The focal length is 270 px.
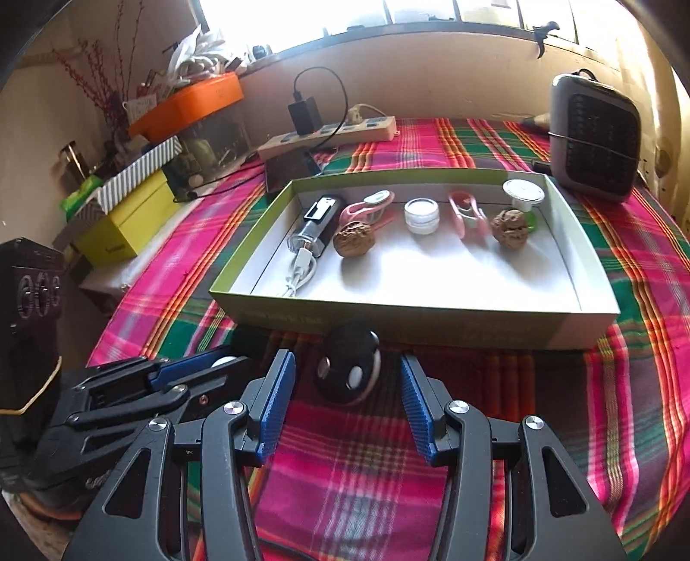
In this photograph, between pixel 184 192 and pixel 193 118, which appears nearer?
pixel 193 118

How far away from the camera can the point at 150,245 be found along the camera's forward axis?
349 millimetres

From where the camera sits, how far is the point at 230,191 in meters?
0.38

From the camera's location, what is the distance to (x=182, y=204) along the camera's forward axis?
1.389ft

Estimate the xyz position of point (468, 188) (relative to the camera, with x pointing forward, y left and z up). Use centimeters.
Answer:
(19.8, -10.7, 8.7)

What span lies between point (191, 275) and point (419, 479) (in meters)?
0.27

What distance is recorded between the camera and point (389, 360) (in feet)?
0.45

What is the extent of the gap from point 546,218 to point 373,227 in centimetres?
15.4

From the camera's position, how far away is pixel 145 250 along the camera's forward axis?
345 mm

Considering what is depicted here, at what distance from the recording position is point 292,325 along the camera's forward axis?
0.513 feet

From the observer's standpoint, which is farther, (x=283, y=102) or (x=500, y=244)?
(x=283, y=102)

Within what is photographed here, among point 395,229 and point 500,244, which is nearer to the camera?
point 500,244

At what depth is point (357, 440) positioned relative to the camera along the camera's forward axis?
114mm

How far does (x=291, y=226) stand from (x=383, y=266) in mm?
108

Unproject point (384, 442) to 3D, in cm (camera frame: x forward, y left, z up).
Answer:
(11.0, -2.0, -7.3)

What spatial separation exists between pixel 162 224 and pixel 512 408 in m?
0.53

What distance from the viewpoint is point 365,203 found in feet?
0.69

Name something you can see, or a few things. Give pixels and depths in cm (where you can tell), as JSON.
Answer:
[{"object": "small grey heater", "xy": [593, 138]}, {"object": "black charger", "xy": [305, 116], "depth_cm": 38.8}, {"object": "white cable", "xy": [303, 262]}, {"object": "walnut", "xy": [354, 242], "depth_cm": 17.8}, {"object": "shallow green-edged cardboard box", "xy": [561, 332], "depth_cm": 9.9}, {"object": "small white jar", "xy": [421, 216], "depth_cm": 18.5}]
